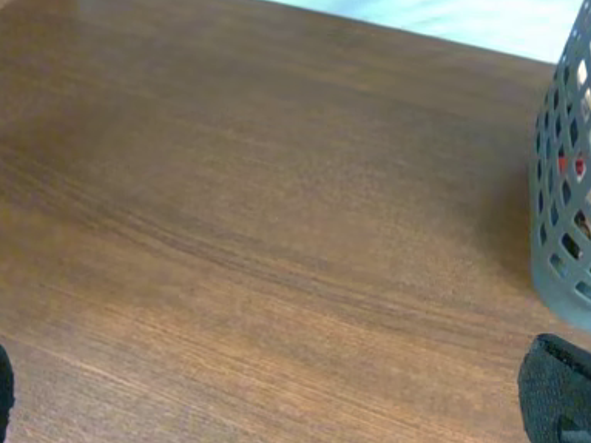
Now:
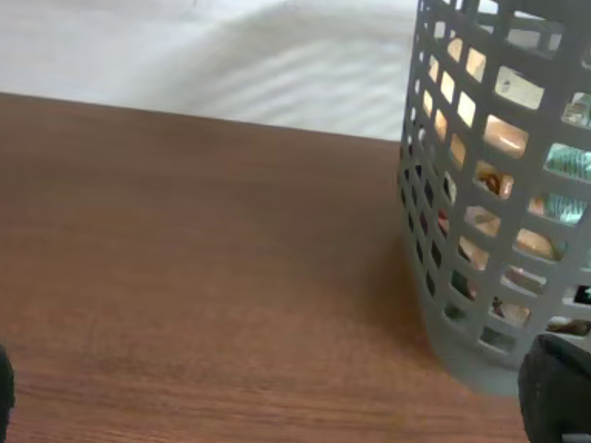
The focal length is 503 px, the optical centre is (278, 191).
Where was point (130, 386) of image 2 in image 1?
[291, 270]
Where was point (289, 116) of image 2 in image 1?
[439, 26]
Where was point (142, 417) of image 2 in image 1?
[299, 294]
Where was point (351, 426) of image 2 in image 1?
[451, 329]
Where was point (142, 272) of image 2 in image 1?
[300, 177]
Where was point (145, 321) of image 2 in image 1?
[302, 220]
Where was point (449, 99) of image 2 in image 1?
out of view
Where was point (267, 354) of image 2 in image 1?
[394, 262]
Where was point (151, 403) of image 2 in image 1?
[306, 285]
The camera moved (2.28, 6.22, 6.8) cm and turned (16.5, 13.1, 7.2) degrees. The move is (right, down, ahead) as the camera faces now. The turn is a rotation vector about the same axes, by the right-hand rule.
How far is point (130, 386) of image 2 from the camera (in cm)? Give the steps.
Same point in image 1: (291, 270)
Lens distortion: small
Corrected for the turn = (291, 270) rotated by (-16.5, -13.1, -7.2) degrees = (191, 439)
Shift in x = 191 − 130 = 61 px
Pixels from centre = 191 − 278 = -87 px
Depth = (focal length × move right − pixels from centre × move ahead) ÷ shift = (503 × 2.28 − (-87) × 6.8) ÷ 61 = (1146.84 − (-591.6)) ÷ 61 = 1738.44 ÷ 61 = 28.5 cm
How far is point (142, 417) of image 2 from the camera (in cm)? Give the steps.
Same point in image 1: (299, 294)
Lens distortion: small
Corrected for the turn = (299, 294) rotated by (-16.5, -13.1, -7.2) degrees = (203, 466)
Shift in x = 203 − 142 = 61 px
Pixels from centre = 203 − 278 = -75 px
Depth = (focal length × move right − pixels from centre × move ahead) ÷ shift = (503 × 2.28 − (-75) × 6.8) ÷ 61 = (1146.84 − (-510)) ÷ 61 = 1656.84 ÷ 61 = 27.2 cm
